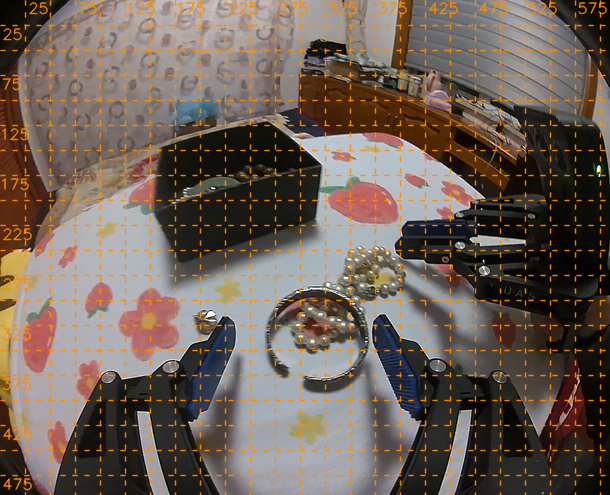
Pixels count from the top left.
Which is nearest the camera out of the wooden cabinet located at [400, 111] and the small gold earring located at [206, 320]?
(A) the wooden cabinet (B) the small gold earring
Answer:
B
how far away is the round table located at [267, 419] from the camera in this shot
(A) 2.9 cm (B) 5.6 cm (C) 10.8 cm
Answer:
C
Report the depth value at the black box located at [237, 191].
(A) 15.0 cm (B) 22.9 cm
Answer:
A
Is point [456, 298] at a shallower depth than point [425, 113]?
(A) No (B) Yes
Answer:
B
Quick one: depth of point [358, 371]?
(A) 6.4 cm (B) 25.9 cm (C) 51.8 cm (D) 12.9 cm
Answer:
D
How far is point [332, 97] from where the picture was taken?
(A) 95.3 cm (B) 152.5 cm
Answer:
B
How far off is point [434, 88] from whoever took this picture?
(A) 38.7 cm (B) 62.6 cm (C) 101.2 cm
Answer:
C
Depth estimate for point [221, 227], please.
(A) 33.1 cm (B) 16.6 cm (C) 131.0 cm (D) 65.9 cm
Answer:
B
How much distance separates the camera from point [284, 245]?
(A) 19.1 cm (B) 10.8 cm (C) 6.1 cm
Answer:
A
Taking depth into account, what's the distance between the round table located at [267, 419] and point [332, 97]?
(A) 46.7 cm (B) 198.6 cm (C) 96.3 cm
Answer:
B
